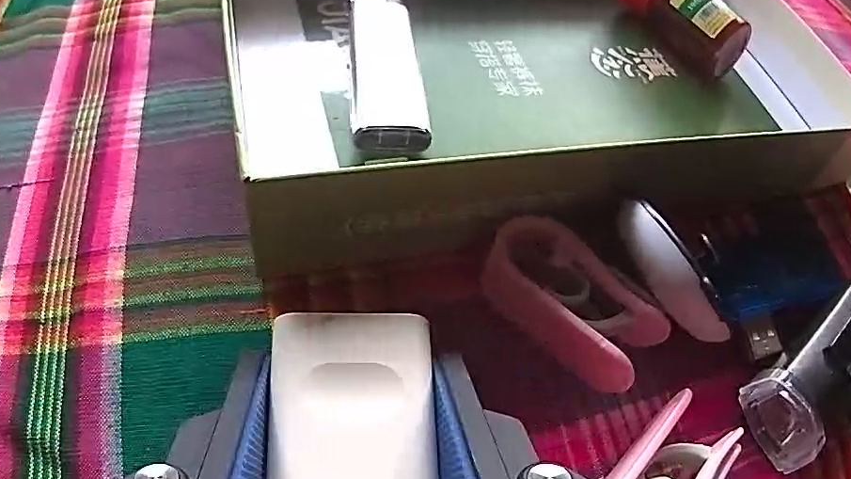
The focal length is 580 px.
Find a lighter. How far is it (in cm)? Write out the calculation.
Position in the image: (387, 70)
Opposite edges: (350, 74), (419, 72)
Size in the image = sqrt((419 - 350)^2 + (74 - 72)^2) = 69 px
Real size: about 2.2 cm
Distance = focal length * real size / size in the image = 580 * 2.2 / 69 = 18.5 cm
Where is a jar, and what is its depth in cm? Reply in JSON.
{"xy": [685, 13], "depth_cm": 19.5}
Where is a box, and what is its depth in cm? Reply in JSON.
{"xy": [535, 182], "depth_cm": 13.2}
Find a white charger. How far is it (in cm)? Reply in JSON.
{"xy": [349, 408], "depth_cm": 10.6}
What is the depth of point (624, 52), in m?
0.213
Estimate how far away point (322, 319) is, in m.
0.117
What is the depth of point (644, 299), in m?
0.127
